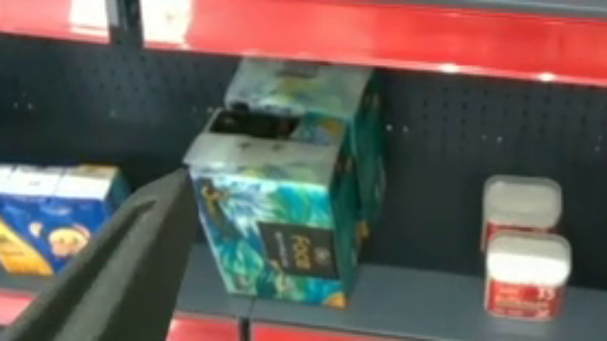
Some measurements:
[request] Between the point at (337,232) and the point at (306,16), which is nearer the lens? Return JSON.
[reply] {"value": "point at (306,16)"}
[request] Which of these two is further from the camera: the point at (27,110), the point at (411,16)? Return JSON.
[reply] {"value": "point at (27,110)"}
[request] What depth would a depth sensor at the camera report for the point at (544,14), in centimetres? Return JSON.
[reply] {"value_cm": 42.2}
[request] Work out how far the point at (33,234) is from the camera's viewpoint. Give it in centimetres. Return JSON.
[reply] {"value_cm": 75.3}
[request] From the camera, how far is the point at (156,158), in centimetres? Return JSON.
[reply] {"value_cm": 94.0}
